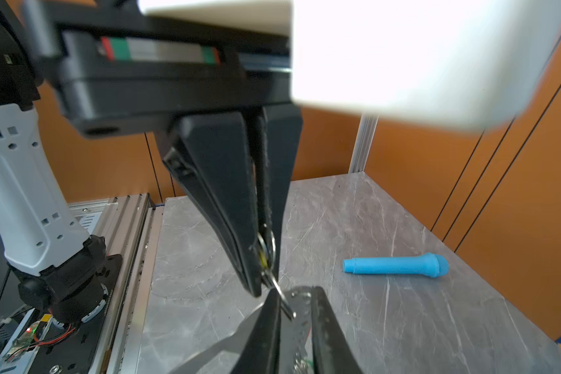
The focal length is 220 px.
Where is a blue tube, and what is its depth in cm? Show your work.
Pixel: (430, 265)
Edge pixels: (343, 261), (448, 265)
Size in the image = √((448 − 343)² + (265 − 261)²) = 105 px
True size ≈ 23.1 cm
Distance from the camera = focal length × true size / size in the image = 220 × 23.1 / 105 = 48.4 cm
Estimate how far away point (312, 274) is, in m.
0.476
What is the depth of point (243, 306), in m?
0.408
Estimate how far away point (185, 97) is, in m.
0.066
